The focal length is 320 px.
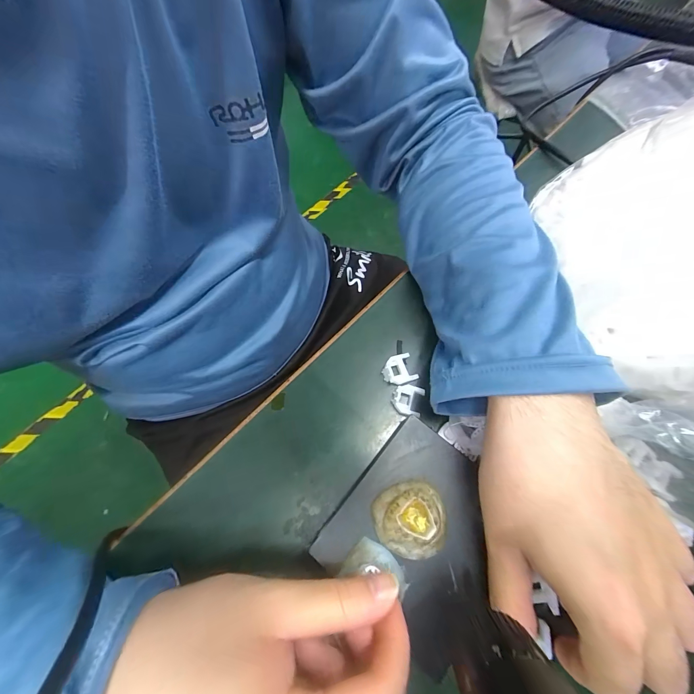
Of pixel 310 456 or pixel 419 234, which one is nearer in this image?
pixel 419 234

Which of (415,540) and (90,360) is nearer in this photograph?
(415,540)

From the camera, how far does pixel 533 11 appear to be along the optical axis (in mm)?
651

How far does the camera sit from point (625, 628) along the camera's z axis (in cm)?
12.1

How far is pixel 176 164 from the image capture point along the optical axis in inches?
8.00

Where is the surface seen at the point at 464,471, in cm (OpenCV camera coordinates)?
(7.3, 7.8, 19.8)

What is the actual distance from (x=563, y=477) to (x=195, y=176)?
0.913 feet

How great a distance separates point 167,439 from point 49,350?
0.185 m

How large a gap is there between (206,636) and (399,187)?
12.26 inches

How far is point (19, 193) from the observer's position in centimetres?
15.4

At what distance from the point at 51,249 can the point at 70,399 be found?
1.135m

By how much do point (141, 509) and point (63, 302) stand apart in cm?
98.3

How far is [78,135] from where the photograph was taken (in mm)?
151

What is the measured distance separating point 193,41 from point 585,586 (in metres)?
0.320

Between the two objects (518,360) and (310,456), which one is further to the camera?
(310,456)

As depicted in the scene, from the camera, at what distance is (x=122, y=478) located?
0.970 m

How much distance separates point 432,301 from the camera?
0.775ft

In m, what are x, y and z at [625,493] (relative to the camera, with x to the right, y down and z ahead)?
(0.129, 0.068, 0.147)

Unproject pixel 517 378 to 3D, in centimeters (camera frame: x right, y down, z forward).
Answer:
(8.5, 1.6, 15.8)

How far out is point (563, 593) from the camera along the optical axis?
13.6 centimetres

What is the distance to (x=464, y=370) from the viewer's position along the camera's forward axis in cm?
17.8

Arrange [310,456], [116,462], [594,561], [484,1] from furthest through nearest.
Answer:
[116,462]
[484,1]
[310,456]
[594,561]

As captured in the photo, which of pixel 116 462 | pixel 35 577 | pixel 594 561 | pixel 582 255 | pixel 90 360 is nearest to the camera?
pixel 594 561
